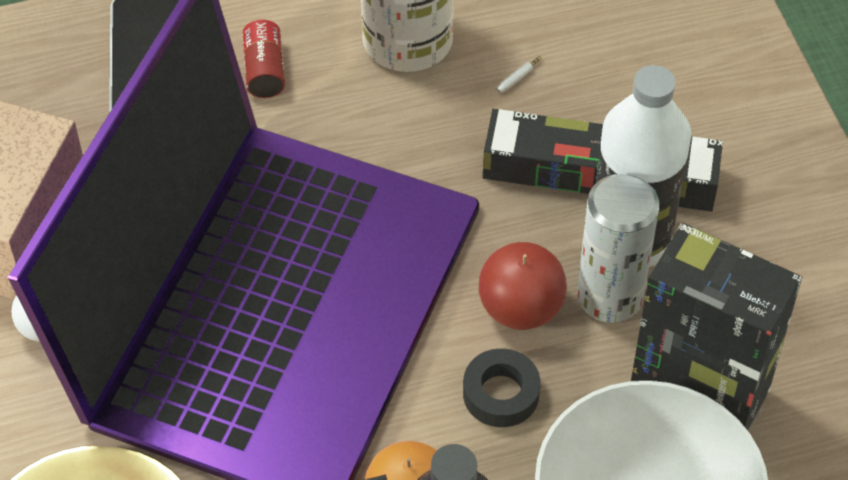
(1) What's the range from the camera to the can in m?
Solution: 1.46
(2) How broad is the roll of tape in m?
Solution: 0.06
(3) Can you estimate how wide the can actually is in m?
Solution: 0.05
